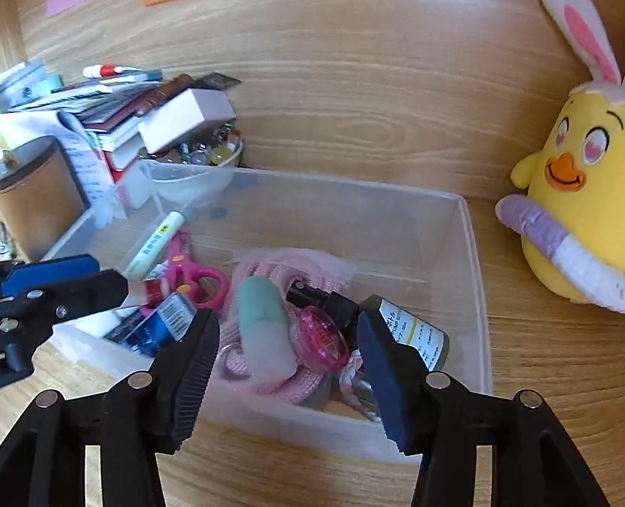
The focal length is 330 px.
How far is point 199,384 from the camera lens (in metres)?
0.087

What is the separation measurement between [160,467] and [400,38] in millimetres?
370

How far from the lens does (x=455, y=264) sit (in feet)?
0.632

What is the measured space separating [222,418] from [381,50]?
315 mm

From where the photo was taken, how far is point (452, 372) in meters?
0.152

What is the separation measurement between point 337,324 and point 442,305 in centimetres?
8.4

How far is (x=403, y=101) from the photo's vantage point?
281mm

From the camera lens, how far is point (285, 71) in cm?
28.4

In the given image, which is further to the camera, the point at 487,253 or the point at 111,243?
the point at 487,253

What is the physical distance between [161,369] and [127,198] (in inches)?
8.12

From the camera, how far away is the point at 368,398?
15.2cm

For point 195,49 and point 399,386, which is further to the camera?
point 195,49

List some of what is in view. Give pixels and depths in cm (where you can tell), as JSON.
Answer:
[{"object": "clear plastic bin", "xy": [473, 255]}, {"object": "teal tube", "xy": [263, 325], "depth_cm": 15.8}, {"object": "yellow bunny-eared plush", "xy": [606, 192]}, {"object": "blue Max staple box", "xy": [156, 325], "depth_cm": 17.1}, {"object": "pink round container", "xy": [319, 335], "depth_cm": 15.2}, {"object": "dark bottle", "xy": [408, 330], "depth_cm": 16.4}]

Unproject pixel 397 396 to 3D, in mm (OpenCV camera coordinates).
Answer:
(22, 37, 77)

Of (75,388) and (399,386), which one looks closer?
(399,386)

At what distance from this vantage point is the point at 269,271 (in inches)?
8.61

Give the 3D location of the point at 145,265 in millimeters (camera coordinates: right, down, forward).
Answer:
(-130, 11, 234)

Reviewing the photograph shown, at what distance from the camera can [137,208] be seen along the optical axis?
25.0 centimetres
